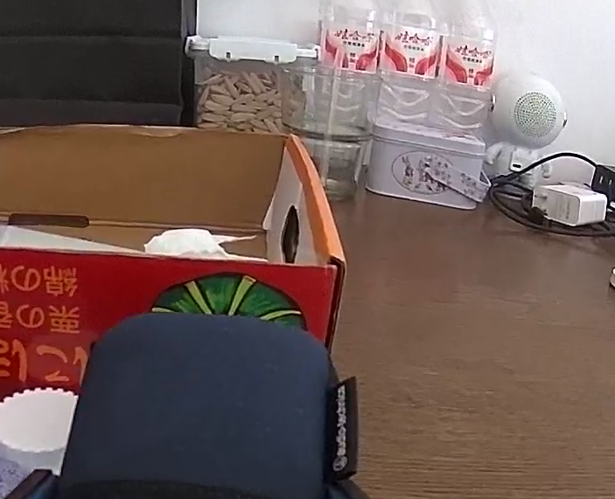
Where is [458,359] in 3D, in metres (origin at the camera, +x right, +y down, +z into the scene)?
(0.078, 0.054, 0.322)

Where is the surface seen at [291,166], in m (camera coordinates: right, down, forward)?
(-0.009, -0.050, 0.391)

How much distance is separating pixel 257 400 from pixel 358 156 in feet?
1.501

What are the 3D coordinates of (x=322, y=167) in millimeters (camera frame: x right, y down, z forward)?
(14, -71, 564)

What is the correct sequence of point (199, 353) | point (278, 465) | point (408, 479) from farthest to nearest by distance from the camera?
point (408, 479) → point (199, 353) → point (278, 465)

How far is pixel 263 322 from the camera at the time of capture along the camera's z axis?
156 millimetres

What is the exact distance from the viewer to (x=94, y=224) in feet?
1.422

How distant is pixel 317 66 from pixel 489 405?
391 mm

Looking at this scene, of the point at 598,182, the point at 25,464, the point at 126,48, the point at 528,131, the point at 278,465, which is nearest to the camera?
the point at 278,465

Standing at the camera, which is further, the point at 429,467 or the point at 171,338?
the point at 429,467

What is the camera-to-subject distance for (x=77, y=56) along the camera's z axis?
56.3cm

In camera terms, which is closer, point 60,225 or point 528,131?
point 60,225

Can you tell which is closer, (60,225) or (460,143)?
(60,225)

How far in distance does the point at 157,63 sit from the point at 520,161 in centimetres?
38.8

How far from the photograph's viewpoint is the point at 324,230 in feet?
0.812

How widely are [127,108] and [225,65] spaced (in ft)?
0.325

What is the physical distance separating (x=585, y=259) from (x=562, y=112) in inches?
8.43

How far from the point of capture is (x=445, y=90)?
65.1cm

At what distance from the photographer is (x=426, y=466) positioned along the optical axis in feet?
0.780

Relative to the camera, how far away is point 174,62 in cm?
56.9

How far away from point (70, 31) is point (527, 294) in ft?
1.483

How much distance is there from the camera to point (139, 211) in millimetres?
436

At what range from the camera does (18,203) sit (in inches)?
16.76
